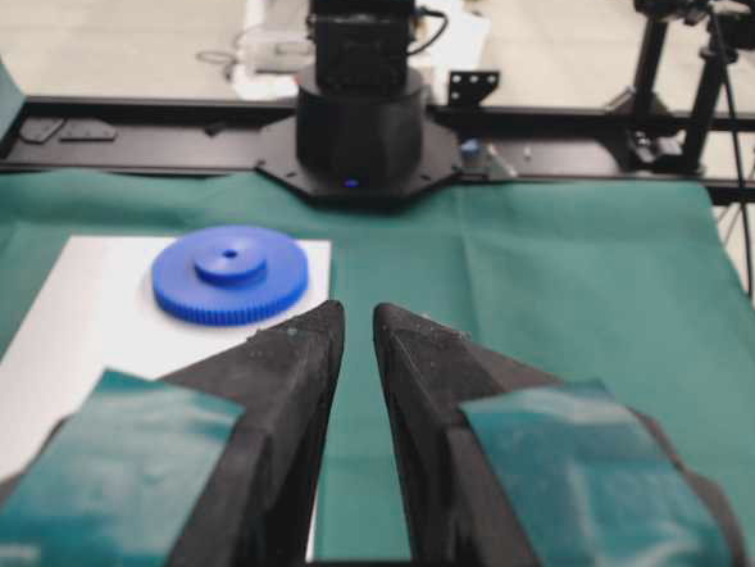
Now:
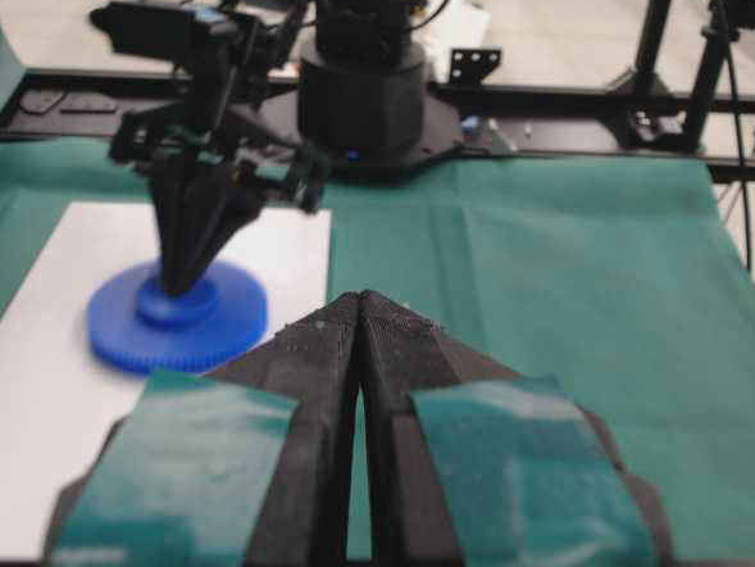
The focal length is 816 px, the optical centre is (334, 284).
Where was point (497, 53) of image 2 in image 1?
[496, 74]
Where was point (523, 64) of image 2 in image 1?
[522, 78]
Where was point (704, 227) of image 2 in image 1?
[704, 250]
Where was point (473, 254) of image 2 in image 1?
[474, 284]
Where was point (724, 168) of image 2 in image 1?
[724, 190]
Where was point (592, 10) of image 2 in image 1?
[591, 18]
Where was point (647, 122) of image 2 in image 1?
[647, 142]
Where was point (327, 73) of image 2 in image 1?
[326, 103]
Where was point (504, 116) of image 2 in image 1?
[503, 138]
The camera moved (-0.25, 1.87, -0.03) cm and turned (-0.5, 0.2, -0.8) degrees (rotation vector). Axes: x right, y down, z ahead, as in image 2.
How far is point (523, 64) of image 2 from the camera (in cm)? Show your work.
Match in image 1: (522, 78)
Lens distortion: small
Without the rotation = (522, 78) rotated by (0.5, -0.2, 0.8) degrees = (522, 73)
Parallax in y = 73 - 64 = 9 px, too small to triangulate
Depth ~ 317.3 cm
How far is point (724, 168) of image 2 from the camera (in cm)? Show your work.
Match in image 1: (724, 190)
Lens distortion: small
Without the rotation = (724, 190) rotated by (0.5, -0.2, 0.8) degrees = (722, 188)
Parallax in y = 188 - 168 = 20 px
Pixels from centre = 188 - 284 = -96 px
Depth = (focal length * move down - pixels from centre * move ahead) / parallax = (816 * 1.87 - (-96) * (-0.03)) / 20 = (1525.92 - 2.88) / 20 = 1523.04 / 20 = 76.2 cm
